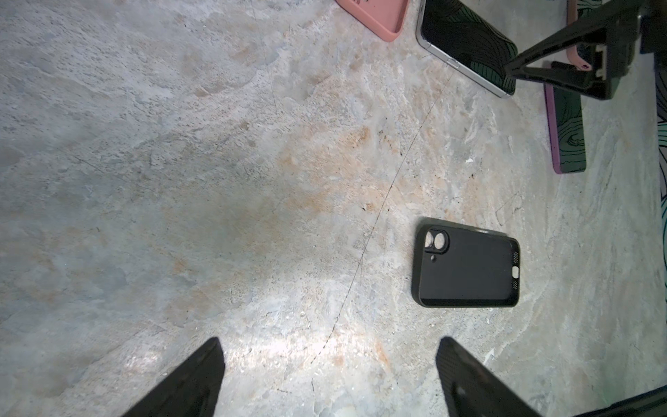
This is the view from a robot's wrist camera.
In the left-right direction, the black phone case near x=466, y=269 is displaced from the claw by 15.0 cm to the right.
The forward distance from the fingertips along the tool axis to the black phone case near x=466, y=269 is 13.6 cm.
